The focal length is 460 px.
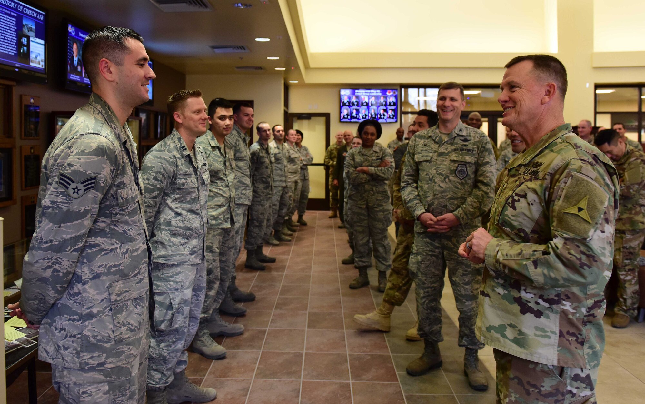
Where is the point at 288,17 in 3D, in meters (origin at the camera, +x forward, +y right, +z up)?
(5.50, -0.41, 2.22)

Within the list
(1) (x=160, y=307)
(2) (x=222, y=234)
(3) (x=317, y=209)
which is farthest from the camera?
(3) (x=317, y=209)

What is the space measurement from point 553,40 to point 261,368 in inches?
391

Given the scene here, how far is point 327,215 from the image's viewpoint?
34.9 ft

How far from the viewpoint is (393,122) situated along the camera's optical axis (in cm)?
1070

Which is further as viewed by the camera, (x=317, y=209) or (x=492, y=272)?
(x=317, y=209)

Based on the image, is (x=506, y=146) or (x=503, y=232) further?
(x=506, y=146)

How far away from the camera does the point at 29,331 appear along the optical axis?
7.57ft

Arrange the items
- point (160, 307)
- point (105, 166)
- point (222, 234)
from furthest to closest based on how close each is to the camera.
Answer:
point (222, 234) → point (160, 307) → point (105, 166)

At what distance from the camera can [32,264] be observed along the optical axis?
136cm

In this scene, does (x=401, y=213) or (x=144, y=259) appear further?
(x=401, y=213)

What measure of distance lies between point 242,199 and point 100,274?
2.88 metres

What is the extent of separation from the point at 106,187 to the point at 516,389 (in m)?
1.46

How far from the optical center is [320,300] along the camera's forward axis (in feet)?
14.7

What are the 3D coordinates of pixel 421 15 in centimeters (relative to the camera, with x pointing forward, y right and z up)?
(1054, 229, 432)

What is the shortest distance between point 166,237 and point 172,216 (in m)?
0.11

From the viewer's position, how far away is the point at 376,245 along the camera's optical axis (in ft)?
15.9

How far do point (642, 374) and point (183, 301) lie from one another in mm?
2951

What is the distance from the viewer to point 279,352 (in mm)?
3270

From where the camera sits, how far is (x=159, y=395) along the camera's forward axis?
2311 millimetres

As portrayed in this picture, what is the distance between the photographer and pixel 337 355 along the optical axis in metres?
3.24

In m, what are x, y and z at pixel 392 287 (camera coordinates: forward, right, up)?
(3.47, 0.53, -0.65)

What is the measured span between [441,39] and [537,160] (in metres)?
10.1
